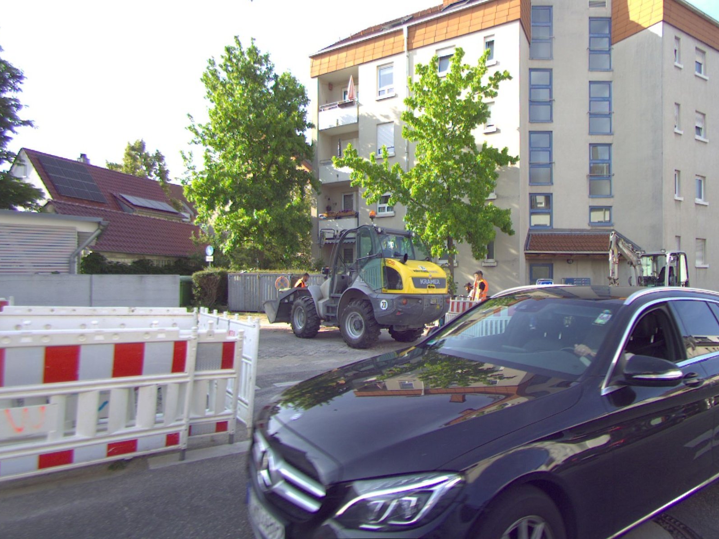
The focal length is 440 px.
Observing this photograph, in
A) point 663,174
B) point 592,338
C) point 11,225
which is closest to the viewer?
point 592,338

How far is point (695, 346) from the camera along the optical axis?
119 inches

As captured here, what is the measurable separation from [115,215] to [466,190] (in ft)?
57.9

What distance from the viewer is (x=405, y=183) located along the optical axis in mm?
14531

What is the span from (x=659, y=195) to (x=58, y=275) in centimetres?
2055

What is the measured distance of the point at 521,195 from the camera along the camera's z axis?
19.0m

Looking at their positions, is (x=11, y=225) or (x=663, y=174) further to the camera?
(x=663, y=174)

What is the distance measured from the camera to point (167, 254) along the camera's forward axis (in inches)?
973

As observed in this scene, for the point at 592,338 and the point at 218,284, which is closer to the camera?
the point at 592,338

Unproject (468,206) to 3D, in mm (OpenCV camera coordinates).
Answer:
(4074, -2232, 16236)

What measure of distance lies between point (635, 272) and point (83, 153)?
3474cm

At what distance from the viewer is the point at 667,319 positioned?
3.21 metres

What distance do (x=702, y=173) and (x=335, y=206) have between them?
1782 cm

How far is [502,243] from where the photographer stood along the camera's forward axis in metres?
18.3

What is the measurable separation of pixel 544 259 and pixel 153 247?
63.2 ft

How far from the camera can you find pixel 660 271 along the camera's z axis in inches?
565

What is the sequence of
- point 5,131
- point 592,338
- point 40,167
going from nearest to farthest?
point 592,338 < point 5,131 < point 40,167

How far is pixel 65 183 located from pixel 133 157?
39.8 feet

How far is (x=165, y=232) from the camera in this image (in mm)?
25473

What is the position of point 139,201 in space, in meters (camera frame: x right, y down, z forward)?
(-15.31, -4.57, 31.88)

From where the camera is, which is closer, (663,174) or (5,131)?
(5,131)

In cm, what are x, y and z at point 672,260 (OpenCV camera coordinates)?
(1081, -29, 1465)

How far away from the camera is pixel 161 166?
41.4 meters
